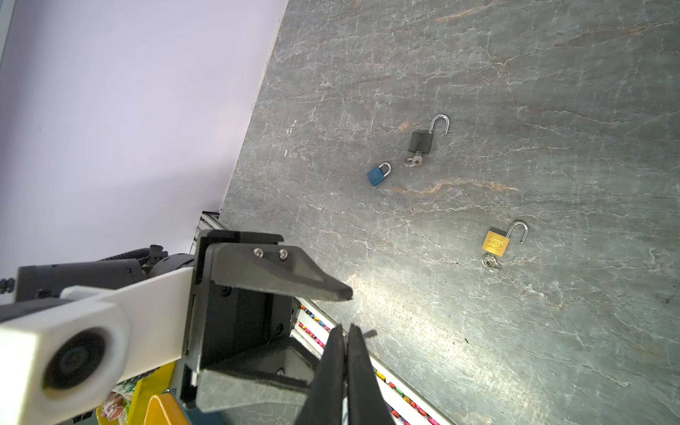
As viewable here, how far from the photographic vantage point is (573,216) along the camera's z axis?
0.279 meters

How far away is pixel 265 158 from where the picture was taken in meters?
0.578

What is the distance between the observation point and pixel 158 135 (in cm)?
53.3

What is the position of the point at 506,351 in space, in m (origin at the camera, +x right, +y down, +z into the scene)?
(0.203, 0.172, 0.298)

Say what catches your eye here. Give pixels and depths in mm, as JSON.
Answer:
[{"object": "blue padlock", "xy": [378, 174], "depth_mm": 406}, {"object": "black padlock", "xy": [421, 142], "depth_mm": 371}, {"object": "brass padlock", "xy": [497, 243], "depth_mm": 307}]

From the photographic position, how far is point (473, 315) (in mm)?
320

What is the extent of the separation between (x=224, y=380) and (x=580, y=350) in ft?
1.180

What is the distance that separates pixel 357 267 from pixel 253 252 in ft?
0.969

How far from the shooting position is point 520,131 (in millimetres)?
315

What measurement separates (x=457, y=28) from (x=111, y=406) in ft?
3.761

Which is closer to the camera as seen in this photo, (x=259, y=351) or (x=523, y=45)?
(x=259, y=351)

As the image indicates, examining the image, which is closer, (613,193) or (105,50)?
(613,193)

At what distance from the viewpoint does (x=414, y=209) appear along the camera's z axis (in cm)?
37.6

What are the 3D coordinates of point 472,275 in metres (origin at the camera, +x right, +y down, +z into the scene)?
(0.176, 0.090, 0.326)

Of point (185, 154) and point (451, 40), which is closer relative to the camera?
point (451, 40)

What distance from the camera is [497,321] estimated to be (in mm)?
305

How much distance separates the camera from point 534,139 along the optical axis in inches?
12.07

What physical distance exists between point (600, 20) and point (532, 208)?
0.738ft
